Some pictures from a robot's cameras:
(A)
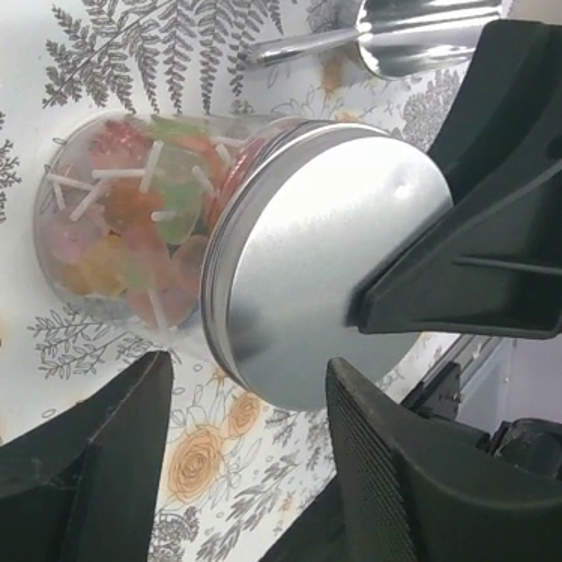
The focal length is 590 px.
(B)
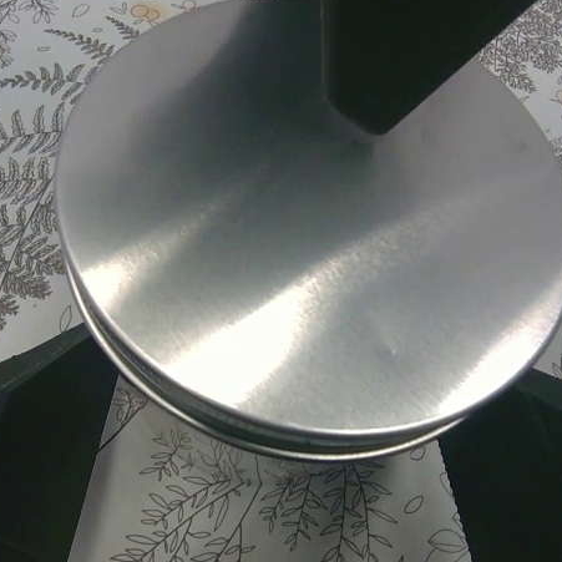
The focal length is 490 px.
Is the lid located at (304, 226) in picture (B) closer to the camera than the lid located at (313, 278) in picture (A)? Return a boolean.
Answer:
true
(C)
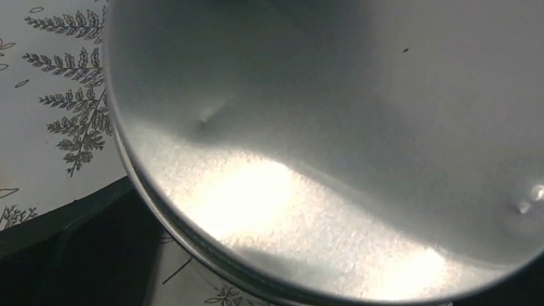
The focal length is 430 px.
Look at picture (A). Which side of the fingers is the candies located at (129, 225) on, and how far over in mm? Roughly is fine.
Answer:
left 37 millimetres
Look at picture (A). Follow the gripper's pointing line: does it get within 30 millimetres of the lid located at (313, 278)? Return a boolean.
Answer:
true
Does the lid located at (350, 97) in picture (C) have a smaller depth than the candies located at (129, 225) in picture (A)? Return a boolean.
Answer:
true
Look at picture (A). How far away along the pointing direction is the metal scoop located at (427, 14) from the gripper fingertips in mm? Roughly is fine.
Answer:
about 244 millimetres
